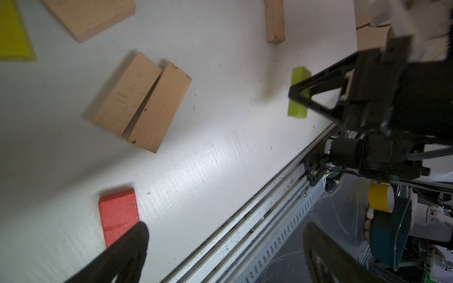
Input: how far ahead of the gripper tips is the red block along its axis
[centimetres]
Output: roughly 4.2 cm
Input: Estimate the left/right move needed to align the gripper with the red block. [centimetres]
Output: left: 10.0 cm
